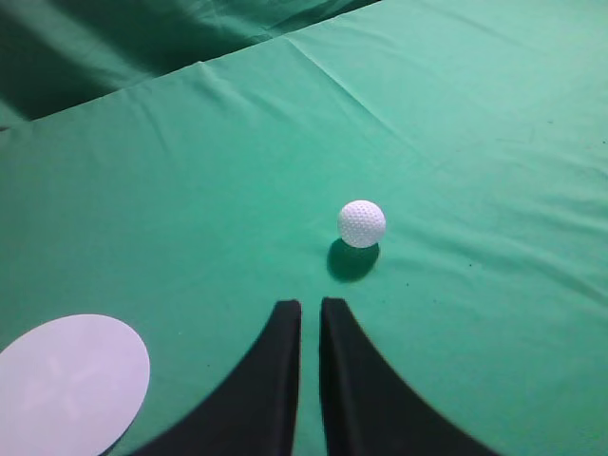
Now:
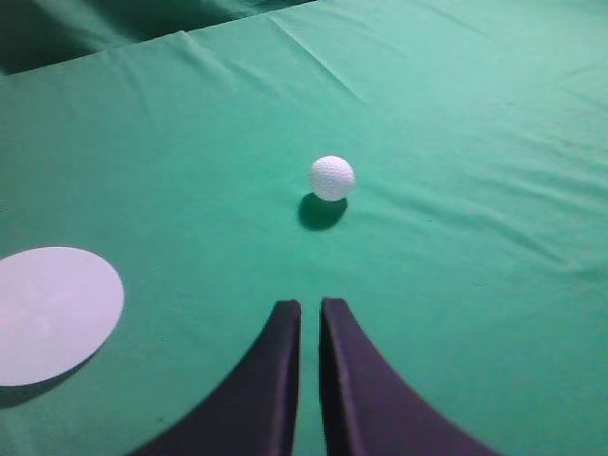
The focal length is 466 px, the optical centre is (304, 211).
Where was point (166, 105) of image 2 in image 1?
[187, 145]
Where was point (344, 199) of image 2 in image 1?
[375, 245]
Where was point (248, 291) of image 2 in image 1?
hidden
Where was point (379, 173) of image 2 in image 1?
[411, 211]
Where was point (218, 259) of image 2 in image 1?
[247, 319]
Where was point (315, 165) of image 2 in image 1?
[344, 212]
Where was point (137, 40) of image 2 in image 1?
[155, 75]
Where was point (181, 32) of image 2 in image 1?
[199, 63]
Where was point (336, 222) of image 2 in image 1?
[368, 271]
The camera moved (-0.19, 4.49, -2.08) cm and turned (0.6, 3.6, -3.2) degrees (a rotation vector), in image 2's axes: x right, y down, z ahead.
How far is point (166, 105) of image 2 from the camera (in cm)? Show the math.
Same point in image 1: (187, 145)
Lens distortion: small
Without the rotation = (187, 145) rotated by (-0.6, -3.6, 3.2) degrees = (159, 141)
Disparity in y = 141 − 105 = 36 px
Pixels from centre = 141 − 211 = -70 px
Depth = (focal length × move down − pixels from centre × move ahead) / disparity = (466 × 4.49 − (-70) × (-2.08)) / 36 = (2092.34 − 145.6) / 36 = 1946.74 / 36 = 54.1 cm
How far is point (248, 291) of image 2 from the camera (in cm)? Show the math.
Same point in image 1: hidden, so can't triangulate
Depth by eye ≈ 35.7 cm
